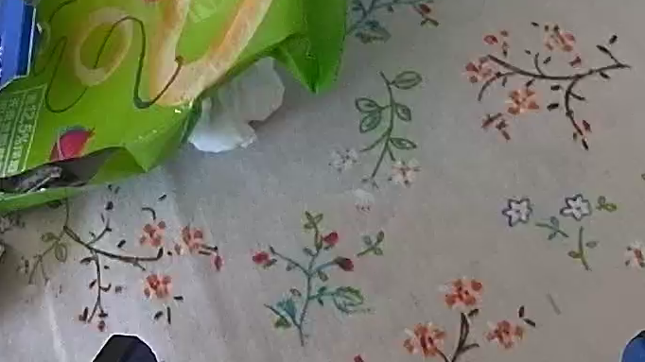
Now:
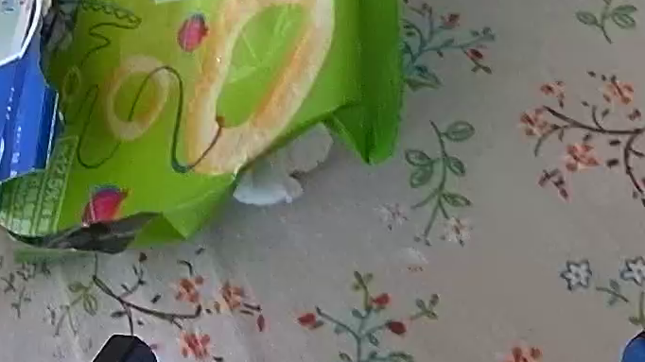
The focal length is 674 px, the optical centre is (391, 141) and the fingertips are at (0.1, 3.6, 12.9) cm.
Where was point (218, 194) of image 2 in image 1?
[176, 126]
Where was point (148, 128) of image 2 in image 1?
[113, 72]
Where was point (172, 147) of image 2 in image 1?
[135, 87]
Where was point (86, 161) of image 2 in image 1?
[54, 106]
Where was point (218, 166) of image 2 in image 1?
[177, 98]
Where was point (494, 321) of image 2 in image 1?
[437, 256]
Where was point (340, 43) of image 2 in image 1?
out of view
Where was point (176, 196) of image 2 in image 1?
[137, 130]
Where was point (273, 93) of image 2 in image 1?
[227, 30]
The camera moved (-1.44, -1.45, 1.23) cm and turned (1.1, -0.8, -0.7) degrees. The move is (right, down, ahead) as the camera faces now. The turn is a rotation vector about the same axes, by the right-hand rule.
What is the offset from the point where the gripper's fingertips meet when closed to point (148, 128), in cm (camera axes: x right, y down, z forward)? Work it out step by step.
Match in image 1: (113, 72)
Lens distortion: too large to triangulate
Depth by eye ≈ 20.2 cm
Right of the camera ≈ -7.6 cm
Down from the camera ≈ -0.4 cm
From the fingertips = (right, down, depth) − fingertips = (-7.6, -0.4, 20.2) − (0.1, 3.6, 12.9) = (-7.7, -4.0, 7.3) cm
Between the fingers? no
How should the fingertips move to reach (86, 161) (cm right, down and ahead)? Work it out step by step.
Match in image 1: (54, 106)
Lens distortion: too large to triangulate
Depth by eye ≈ 20.5 cm
Right of the camera ≈ -10.0 cm
Down from the camera ≈ 0.7 cm
From the fingertips = (right, down, depth) − fingertips = (-10.0, 0.7, 20.5) − (0.1, 3.6, 12.9) = (-10.1, -2.9, 7.6) cm
Between the fingers? no
